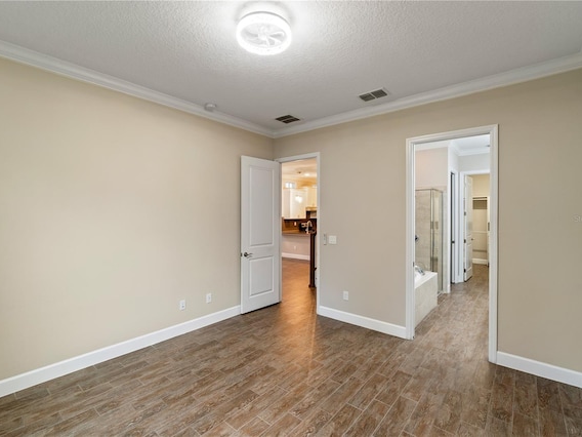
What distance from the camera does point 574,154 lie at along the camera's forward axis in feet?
8.24

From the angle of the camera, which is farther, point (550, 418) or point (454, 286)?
point (454, 286)

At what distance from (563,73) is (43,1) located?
4.06 m

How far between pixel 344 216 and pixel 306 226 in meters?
6.57

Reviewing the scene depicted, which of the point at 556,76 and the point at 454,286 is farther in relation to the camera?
the point at 454,286

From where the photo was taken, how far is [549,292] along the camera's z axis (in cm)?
263

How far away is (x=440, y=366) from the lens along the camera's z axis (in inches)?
111

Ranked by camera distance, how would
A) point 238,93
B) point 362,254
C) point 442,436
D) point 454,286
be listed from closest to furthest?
1. point 442,436
2. point 238,93
3. point 362,254
4. point 454,286

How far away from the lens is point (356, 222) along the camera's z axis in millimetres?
3842

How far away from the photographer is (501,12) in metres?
1.95

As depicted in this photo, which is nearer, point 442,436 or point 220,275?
point 442,436

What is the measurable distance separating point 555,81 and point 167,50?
3401mm

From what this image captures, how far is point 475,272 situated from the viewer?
7343mm

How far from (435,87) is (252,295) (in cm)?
358

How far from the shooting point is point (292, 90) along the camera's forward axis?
3.15 metres

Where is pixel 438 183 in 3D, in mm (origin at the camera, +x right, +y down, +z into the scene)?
(2770, -667, 5453)

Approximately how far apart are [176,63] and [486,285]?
6619mm

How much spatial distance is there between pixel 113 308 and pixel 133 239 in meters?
0.73

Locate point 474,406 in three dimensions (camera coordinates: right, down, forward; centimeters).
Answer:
(142, 146, 225)

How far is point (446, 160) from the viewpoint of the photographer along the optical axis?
17.6 ft

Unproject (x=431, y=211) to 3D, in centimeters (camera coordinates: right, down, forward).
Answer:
(259, -12, 533)

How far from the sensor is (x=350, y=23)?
205 centimetres

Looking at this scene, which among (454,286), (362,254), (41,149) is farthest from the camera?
(454,286)
